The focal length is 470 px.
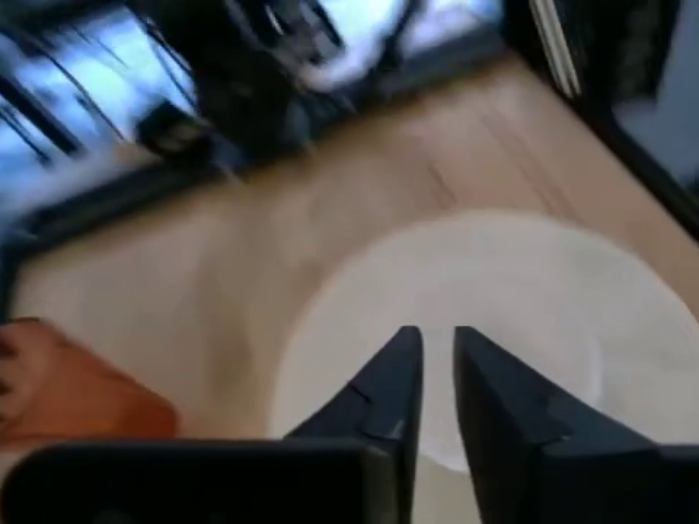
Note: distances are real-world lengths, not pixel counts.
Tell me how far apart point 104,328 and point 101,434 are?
8.26 inches

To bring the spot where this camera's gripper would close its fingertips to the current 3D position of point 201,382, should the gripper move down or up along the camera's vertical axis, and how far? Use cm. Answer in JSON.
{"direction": "down", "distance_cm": 9.9}

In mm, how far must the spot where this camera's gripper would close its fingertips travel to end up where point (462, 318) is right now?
333

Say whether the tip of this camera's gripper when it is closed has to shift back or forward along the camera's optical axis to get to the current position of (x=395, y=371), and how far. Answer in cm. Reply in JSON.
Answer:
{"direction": "back", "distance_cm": 2.9}

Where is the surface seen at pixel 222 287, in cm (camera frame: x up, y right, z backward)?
(-2.9, -14.1, -54.2)

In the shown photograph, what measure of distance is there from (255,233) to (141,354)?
0.588 ft

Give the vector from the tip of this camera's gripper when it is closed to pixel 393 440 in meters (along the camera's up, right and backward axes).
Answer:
(-0.002, -0.015, 0.051)

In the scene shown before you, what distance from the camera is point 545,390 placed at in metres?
0.070

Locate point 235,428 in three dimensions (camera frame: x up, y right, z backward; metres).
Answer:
(-0.153, -0.104, -0.441)

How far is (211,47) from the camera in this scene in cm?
38.9

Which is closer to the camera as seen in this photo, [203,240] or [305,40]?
[305,40]

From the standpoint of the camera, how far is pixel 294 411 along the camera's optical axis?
43.0 cm

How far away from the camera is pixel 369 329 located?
0.452m

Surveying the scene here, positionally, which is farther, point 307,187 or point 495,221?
point 307,187

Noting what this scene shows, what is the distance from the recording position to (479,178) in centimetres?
51.6

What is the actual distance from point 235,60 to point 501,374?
14.89 inches

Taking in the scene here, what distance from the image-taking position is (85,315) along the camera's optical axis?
583 mm

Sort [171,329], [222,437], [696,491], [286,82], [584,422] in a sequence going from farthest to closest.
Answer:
1. [171,329]
2. [222,437]
3. [286,82]
4. [584,422]
5. [696,491]

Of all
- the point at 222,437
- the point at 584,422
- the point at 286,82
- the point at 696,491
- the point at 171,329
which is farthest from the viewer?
the point at 171,329

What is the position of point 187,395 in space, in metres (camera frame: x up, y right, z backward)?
(-0.131, -0.158, -0.478)

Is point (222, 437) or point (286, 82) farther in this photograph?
point (222, 437)

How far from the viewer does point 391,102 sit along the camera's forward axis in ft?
2.041

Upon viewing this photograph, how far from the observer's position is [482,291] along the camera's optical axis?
0.436m

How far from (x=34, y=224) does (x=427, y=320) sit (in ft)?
1.867

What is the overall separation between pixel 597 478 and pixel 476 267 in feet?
1.391

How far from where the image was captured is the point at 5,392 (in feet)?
1.124

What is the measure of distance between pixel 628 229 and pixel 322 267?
0.310 meters
